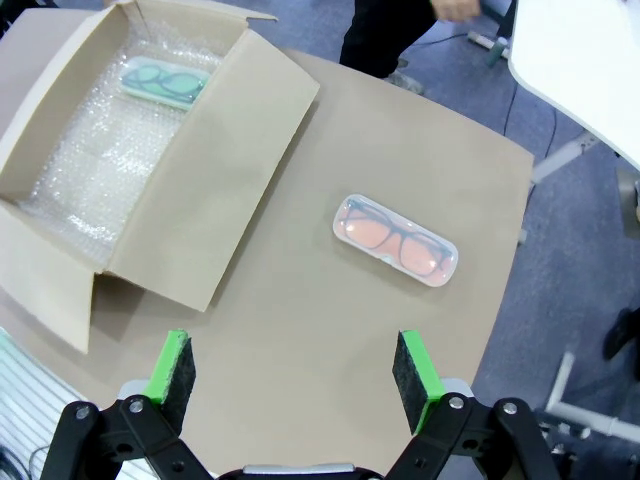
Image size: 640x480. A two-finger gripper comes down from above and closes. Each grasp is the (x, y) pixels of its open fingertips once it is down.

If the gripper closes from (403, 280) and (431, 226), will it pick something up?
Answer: Yes

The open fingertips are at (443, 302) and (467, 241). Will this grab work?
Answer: No

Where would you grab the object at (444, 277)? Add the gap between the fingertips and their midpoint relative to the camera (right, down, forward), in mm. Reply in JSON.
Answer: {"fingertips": [[382, 271], [409, 214]], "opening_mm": 84, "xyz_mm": [97, -6, 454]}

